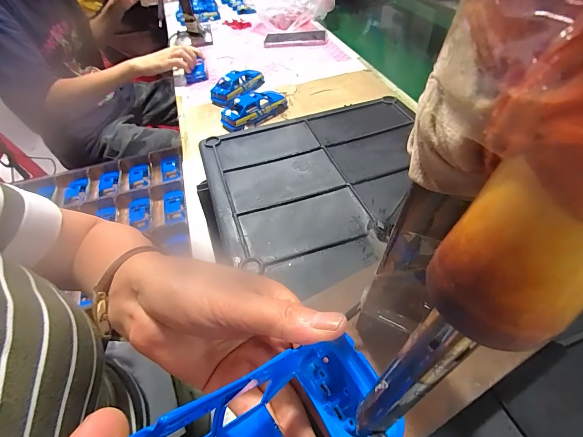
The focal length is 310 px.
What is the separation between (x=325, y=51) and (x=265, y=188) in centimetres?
60.5

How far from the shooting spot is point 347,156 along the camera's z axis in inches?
14.04

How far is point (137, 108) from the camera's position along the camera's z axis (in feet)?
3.54

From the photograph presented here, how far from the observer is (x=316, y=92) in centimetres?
65.1

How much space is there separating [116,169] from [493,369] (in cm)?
94.2

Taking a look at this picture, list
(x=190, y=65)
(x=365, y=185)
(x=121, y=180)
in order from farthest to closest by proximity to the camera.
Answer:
(x=121, y=180) > (x=190, y=65) > (x=365, y=185)

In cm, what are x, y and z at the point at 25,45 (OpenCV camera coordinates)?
(-61.1, -39.8, 71.7)

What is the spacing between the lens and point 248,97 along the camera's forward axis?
0.57m

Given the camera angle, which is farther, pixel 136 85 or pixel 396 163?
pixel 136 85

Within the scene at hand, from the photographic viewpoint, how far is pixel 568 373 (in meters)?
0.20

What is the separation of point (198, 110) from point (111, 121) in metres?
0.51

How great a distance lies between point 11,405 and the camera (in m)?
0.18

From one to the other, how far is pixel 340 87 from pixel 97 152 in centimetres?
74.9

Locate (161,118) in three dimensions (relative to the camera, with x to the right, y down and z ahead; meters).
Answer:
(-0.494, -0.380, 1.182)

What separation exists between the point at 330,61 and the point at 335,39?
13.1cm

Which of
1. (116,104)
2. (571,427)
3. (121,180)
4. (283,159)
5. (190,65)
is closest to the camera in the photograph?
(571,427)

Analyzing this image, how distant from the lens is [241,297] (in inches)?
5.80

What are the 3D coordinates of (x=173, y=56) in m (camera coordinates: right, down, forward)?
(-0.258, -0.356, 0.682)

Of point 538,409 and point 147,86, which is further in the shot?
point 147,86

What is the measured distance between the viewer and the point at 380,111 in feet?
1.33

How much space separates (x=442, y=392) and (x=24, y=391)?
251 millimetres

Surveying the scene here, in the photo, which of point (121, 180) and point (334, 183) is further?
point (121, 180)

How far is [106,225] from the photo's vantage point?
0.33 metres
